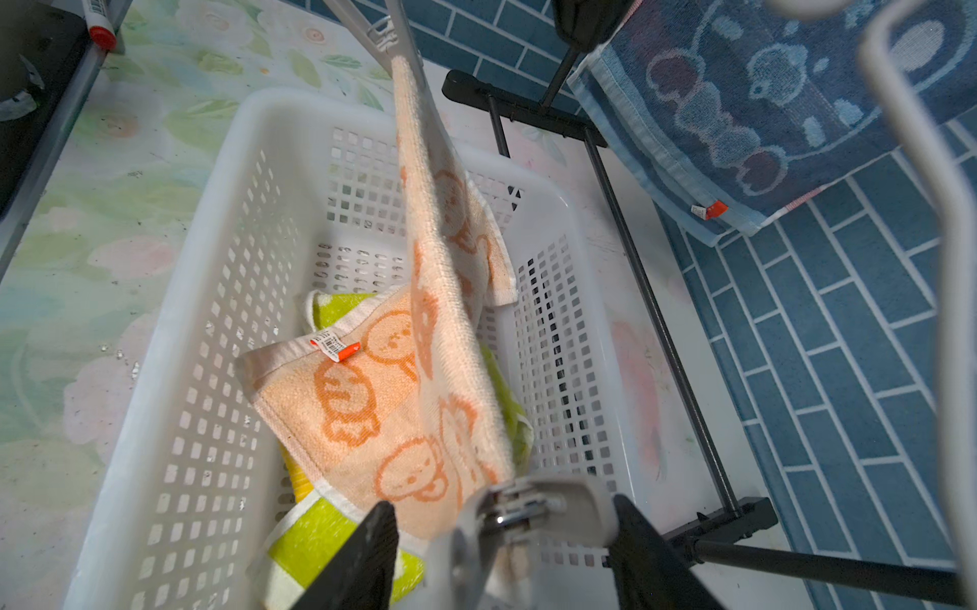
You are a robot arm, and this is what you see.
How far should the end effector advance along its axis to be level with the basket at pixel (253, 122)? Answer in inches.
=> 7.0 inches
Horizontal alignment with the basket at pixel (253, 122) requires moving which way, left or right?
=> left
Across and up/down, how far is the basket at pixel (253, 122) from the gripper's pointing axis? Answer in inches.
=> left 6.0 inches / up 3.7 inches
